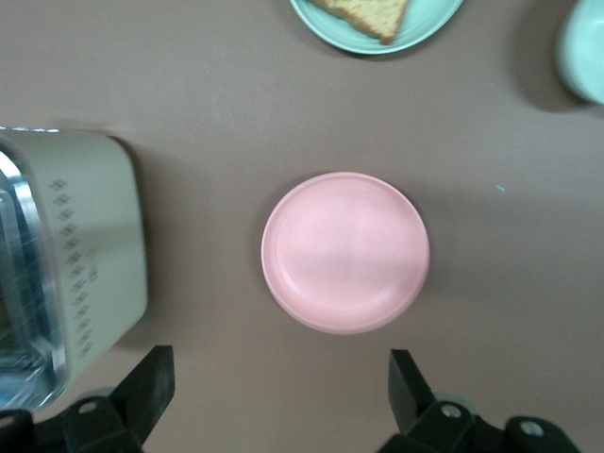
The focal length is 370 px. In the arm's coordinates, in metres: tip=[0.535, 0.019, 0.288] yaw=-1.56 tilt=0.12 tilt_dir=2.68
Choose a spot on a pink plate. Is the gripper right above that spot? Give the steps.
Pink plate: pixel (345, 252)
Where the gripper would land: (309, 235)
Offset right in the picture ≈ 0.046 m
Offset up in the picture ≈ -0.023 m
Picture right, in the arm's axes = (cos(yaw), sin(yaw)) = (cos(-1.56), sin(-1.56)) = (0.011, -1.000)
Picture up, in the arm's axes = (-sin(yaw), cos(yaw)) = (1.000, 0.011)
Move = offset right × picture right + offset up × picture up = 0.046 × (0.011, -1.000) + (-0.023) × (1.000, 0.011) = (-0.022, -0.046) m
New position = tip + move = (0.535, 0.019) + (-0.022, -0.046) = (0.513, -0.027) m
Length of the move = √((-0.022)² + (-0.046)²) = 0.051 m
Lined up (within 0.02 m)? 0.051 ≥ 0.02, so no
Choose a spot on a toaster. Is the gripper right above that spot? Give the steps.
Toaster: pixel (71, 255)
Where the gripper would land: (309, 235)
Offset right in the picture ≈ -0.208 m
Offset up in the picture ≈ 0.011 m (measured parallel to the ground, though from here the point appears below the landing spot)
Picture right, in the arm's axes = (cos(yaw), sin(yaw)) = (cos(-1.56), sin(-1.56)) = (0.011, -1.000)
Picture up, in the arm's axes = (-sin(yaw), cos(yaw)) = (1.000, 0.011)
Move = offset right × picture right + offset up × picture up = -0.208 × (0.011, -1.000) + 0.011 × (1.000, 0.011) = (0.009, 0.208) m
New position = tip + move = (0.535, 0.019) + (0.009, 0.208) = (0.544, 0.227) m
Length of the move = √(0.009² + 0.208²) = 0.208 m
Lined up (within 0.02 m)? 0.208 ≥ 0.02, so no
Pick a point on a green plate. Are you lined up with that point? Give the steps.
Green plate: pixel (424, 22)
Where the gripper would land: (309, 235)
Offset right in the picture ≈ 0.127 m
Offset up in the picture ≈ 0.235 m
Picture right, in the arm's axes = (cos(yaw), sin(yaw)) = (cos(-1.56), sin(-1.56)) = (0.011, -1.000)
Picture up, in the arm's axes = (-sin(yaw), cos(yaw)) = (1.000, 0.011)
Move = offset right × picture right + offset up × picture up = 0.127 × (0.011, -1.000) + 0.235 × (1.000, 0.011) = (0.236, -0.124) m
New position = tip + move = (0.535, 0.019) + (0.236, -0.124) = (0.771, -0.105) m
Length of the move = √(0.236² + (-0.124)²) = 0.267 m
Lined up (within 0.02 m)? 0.267 ≥ 0.02, so no
